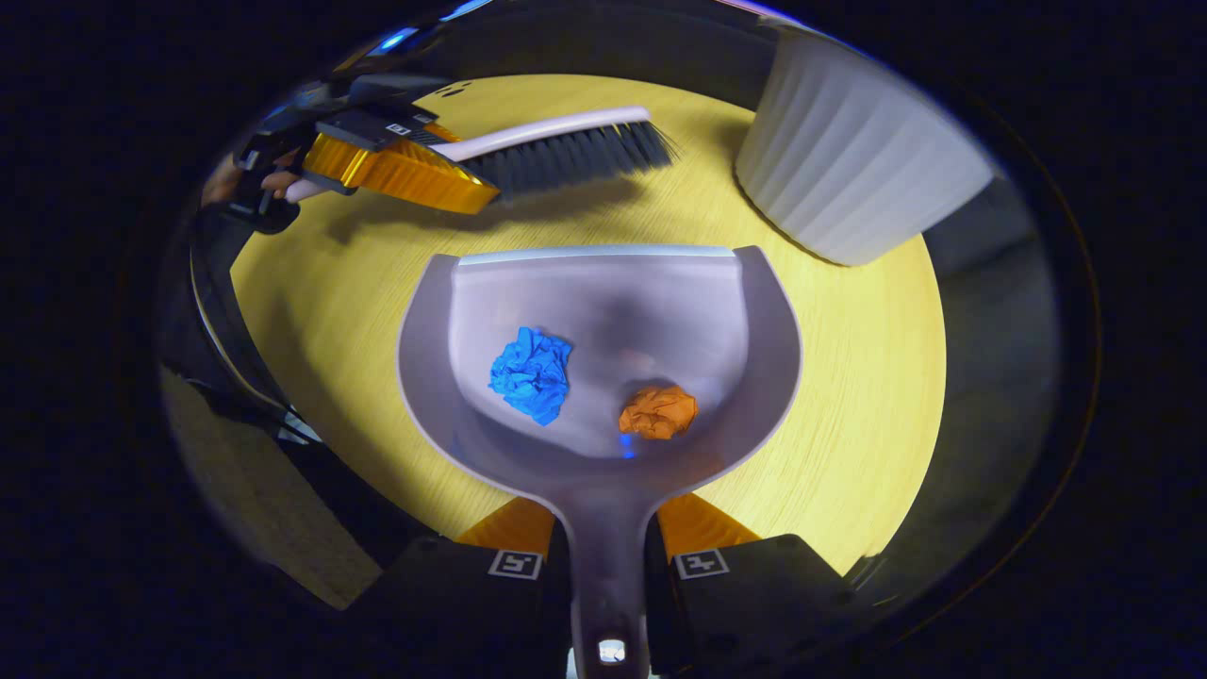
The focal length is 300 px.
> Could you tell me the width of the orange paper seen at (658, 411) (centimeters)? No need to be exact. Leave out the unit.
4
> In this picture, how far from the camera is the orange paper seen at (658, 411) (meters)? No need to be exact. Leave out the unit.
0.15
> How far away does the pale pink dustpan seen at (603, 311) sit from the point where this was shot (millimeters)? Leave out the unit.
175
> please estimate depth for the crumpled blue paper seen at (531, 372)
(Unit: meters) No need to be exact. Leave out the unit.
0.17
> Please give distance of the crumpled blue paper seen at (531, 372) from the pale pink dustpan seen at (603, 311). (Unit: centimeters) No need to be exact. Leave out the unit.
6
